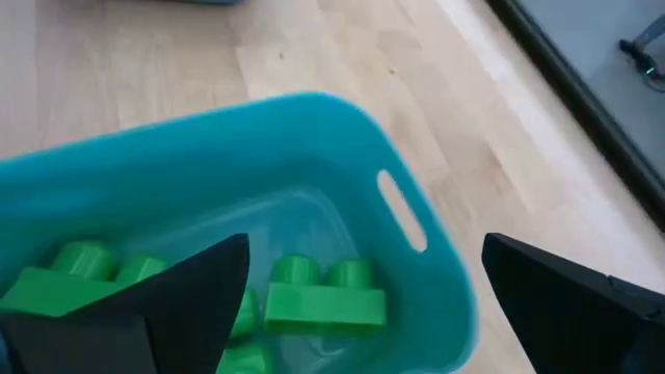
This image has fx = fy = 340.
Query: What planar move lines the claw up with the block at pixel x=336, y=308, no forward motion? Measure in m.
Result: Left: 0.010 m / down: 0.063 m.
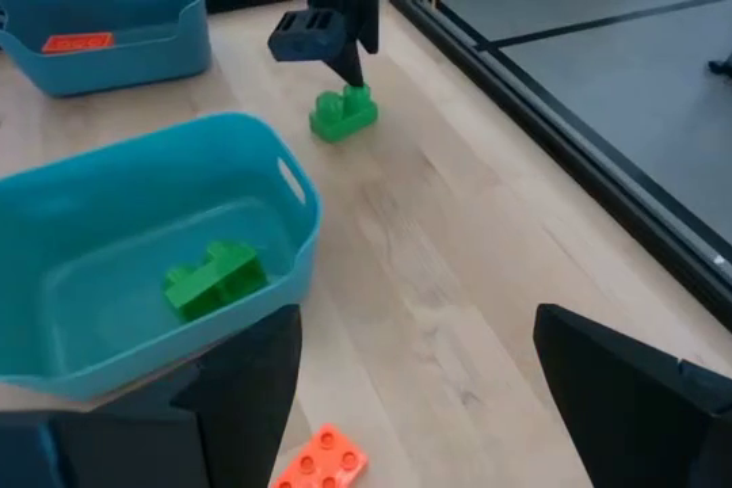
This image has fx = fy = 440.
Query: What planar move lines the claw up with the green block at pixel x=342, y=115, no forward motion? Measure in m.
Result: Left: 0.044 m / up: 0.025 m.
